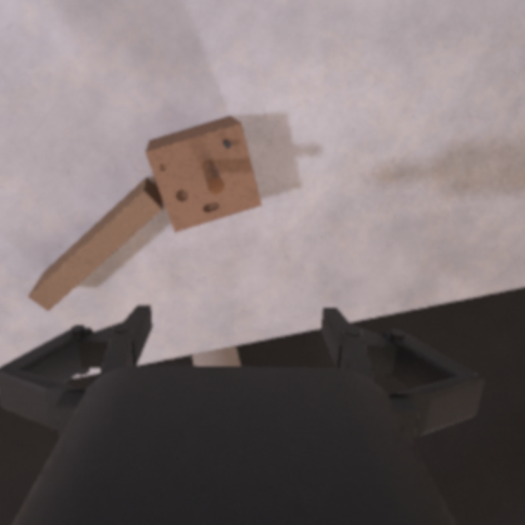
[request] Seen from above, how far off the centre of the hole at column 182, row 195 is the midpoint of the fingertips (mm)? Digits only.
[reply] 17
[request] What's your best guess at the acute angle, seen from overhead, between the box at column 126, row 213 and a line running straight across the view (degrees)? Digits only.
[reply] 38
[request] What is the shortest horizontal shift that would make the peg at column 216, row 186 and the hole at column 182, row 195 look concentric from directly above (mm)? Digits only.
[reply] 32
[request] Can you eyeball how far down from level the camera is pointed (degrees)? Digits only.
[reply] 60
